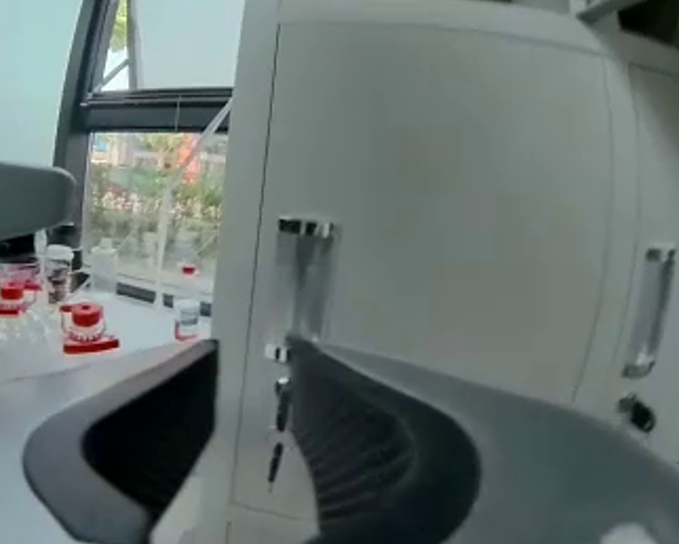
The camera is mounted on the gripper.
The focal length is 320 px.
Query: How far does point (30, 53) lie from the point of view of this shot? Reply in plain English.
Result: Roughly 766 mm from the viewpoint.
Query: Check whether the camera can see a closed locker door. (yes/no)
Result: Yes
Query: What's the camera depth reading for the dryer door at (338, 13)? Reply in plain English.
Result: I don't see any dryer door in this image.
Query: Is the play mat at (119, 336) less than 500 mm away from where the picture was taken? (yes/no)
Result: I can't see the play mat here.
Query: Guess how far point (462, 197) is from the lens. Reply in plain English.
Result: Depth: 209 mm.
